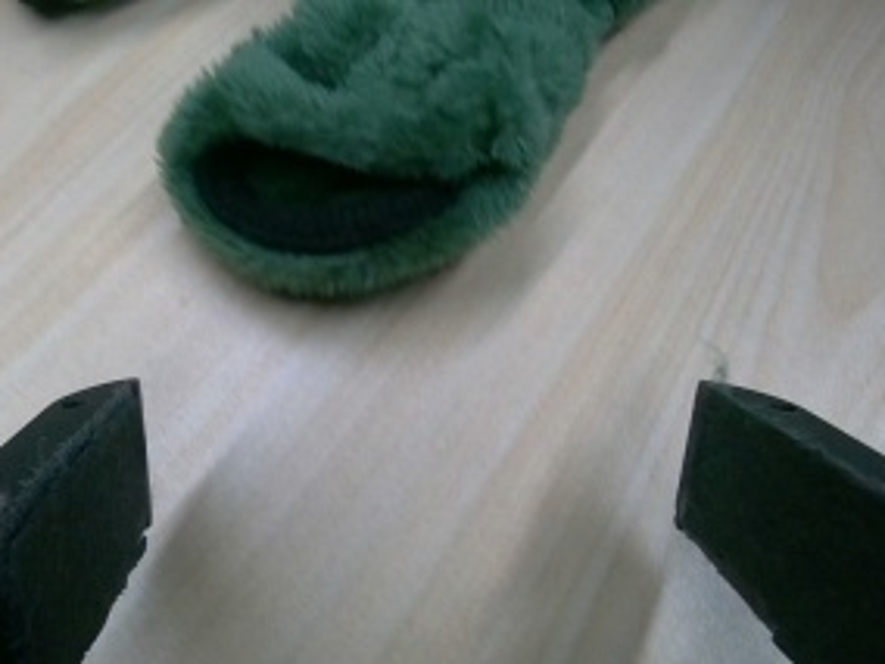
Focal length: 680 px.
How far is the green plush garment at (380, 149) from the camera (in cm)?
11.9
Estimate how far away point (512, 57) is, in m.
0.11
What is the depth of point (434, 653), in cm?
10.2
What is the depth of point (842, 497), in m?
0.06
